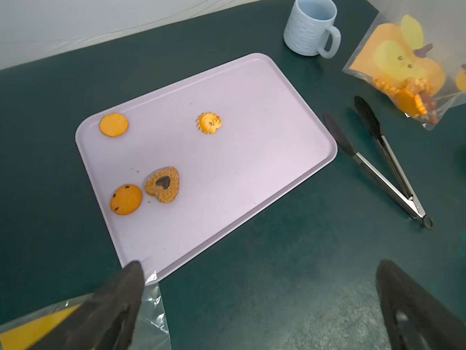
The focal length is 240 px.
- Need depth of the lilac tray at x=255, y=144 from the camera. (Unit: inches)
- Around 16.6 inches.
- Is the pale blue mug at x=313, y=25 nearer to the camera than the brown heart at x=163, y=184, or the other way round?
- The brown heart is nearer the lens.
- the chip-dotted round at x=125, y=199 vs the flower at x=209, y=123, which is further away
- The flower is the farther one.
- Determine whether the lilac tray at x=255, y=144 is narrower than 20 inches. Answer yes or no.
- yes
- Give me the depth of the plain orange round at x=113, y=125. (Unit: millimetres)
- It's 392 millimetres away.
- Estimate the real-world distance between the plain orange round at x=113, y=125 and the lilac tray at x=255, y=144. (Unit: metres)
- Roughly 0.239 metres in a straight line.
